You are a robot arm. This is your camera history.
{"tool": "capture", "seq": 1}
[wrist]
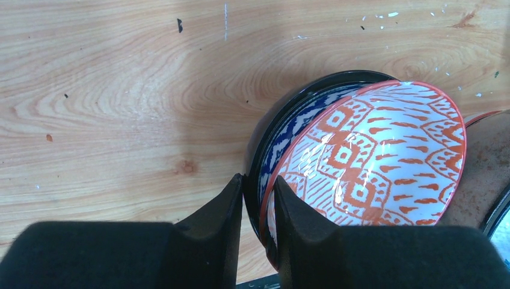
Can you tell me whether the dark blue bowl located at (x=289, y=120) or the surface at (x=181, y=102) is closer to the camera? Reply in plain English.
The dark blue bowl located at (x=289, y=120) is closer to the camera.
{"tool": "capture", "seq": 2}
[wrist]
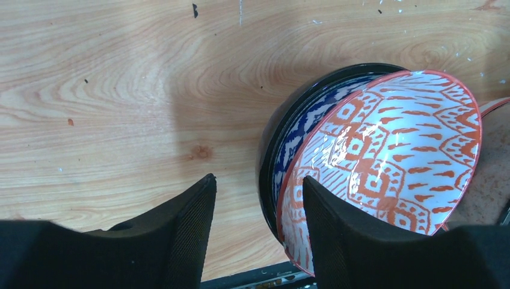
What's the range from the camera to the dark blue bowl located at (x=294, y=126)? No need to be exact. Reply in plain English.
Roughly 5 inches.
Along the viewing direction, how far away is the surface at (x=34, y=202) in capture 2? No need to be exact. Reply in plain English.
Looks like 7 inches.
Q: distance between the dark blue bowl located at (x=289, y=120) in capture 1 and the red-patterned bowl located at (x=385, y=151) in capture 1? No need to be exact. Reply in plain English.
The distance is about 3 inches.
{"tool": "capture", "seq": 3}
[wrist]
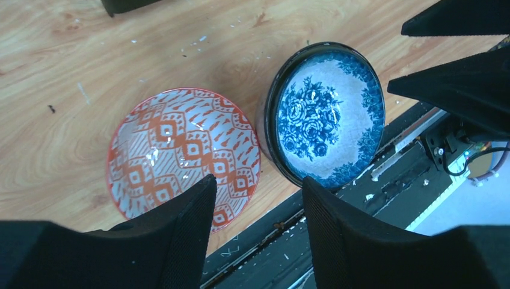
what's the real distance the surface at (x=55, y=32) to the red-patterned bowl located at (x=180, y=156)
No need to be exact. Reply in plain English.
My estimate is 6 inches.
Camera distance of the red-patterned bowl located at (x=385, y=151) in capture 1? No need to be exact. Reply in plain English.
It's 6 inches away.
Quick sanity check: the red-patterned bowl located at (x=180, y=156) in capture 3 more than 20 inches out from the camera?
no
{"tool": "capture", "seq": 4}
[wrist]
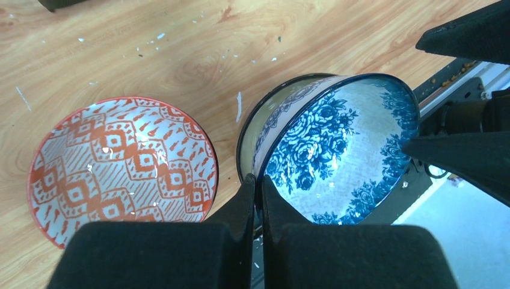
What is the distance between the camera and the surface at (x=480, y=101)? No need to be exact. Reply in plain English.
The surface at (x=480, y=101) sits about 14 inches away.
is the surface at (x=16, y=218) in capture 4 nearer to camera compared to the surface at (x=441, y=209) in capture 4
yes
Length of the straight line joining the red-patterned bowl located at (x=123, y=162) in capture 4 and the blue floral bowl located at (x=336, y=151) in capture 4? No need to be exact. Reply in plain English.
About 7 inches.
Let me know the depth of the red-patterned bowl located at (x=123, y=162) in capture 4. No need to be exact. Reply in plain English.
Its depth is about 8 inches.
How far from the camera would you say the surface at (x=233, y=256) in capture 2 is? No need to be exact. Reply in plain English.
Maybe 9 inches.
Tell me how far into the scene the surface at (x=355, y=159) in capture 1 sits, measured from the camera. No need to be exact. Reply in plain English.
It's 7 inches away.
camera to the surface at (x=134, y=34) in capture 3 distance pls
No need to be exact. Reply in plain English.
Somewhere near 10 inches.
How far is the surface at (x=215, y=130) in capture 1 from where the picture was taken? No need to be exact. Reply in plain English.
That's 7 inches.
